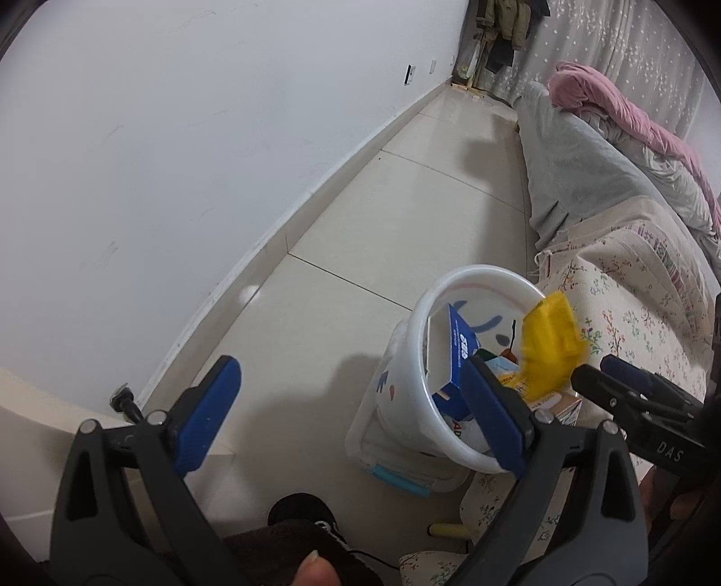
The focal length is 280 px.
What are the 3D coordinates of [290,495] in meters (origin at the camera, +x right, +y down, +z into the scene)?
(-0.092, 0.335, 0.339)

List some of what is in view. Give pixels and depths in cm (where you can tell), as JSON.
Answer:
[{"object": "blue latch", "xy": [397, 473], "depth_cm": 28.7}, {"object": "blurred yellow wrapper", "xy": [550, 347], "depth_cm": 17.9}, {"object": "white plastic bin", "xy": [424, 311], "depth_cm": 20.5}, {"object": "blue box", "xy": [460, 356]}, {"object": "white wall", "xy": [180, 158], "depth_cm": 25.7}, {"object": "dark shoe", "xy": [302, 510], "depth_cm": 31.2}]

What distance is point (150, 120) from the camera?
0.190 metres

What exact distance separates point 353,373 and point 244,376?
0.650 ft

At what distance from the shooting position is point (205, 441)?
71 millimetres

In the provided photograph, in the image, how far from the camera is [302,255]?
61.9 cm

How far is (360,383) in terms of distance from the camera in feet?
1.555

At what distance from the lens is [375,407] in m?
0.329

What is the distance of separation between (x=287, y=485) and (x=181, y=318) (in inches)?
12.56

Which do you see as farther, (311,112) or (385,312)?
(385,312)

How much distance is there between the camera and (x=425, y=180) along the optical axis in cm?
85.3

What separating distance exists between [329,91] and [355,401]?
59.6cm

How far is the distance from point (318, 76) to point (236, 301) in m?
0.451

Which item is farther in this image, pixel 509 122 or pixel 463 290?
pixel 509 122

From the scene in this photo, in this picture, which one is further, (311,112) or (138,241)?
(311,112)

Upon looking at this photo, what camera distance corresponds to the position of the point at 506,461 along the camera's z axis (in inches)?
2.46

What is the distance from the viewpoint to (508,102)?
6.139ft

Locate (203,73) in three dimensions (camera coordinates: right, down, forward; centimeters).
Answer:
(-16.4, -23.6, 21.2)
